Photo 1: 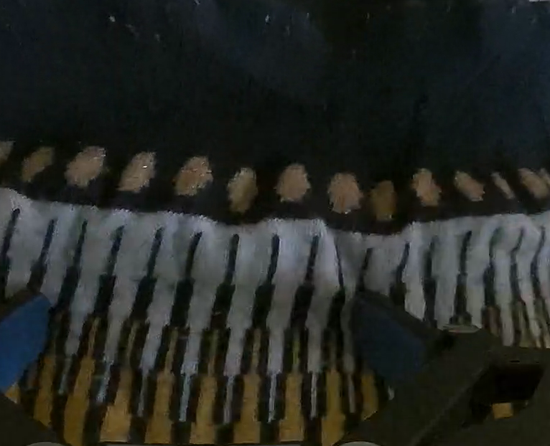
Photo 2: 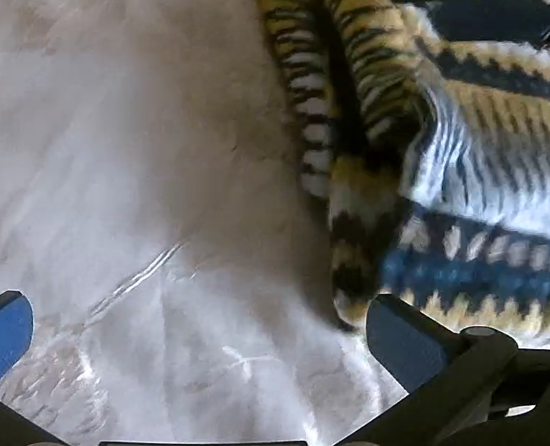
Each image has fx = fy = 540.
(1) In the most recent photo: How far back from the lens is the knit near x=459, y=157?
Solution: 9.1 inches
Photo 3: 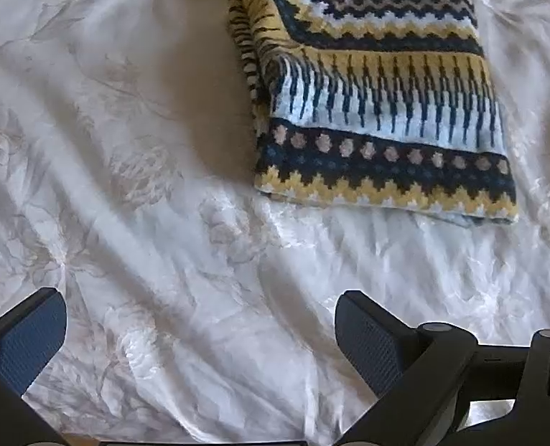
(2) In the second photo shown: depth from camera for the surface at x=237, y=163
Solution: 9.2 inches
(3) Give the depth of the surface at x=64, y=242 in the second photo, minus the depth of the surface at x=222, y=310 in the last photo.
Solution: -6.1 inches
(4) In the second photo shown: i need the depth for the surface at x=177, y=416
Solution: 7.2 inches
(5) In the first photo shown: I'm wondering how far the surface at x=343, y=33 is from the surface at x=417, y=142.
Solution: 1.8 inches
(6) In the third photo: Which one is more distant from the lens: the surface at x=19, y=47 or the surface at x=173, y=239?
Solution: the surface at x=19, y=47
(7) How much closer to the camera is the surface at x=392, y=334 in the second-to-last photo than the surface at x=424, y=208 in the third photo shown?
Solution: 9.2 inches
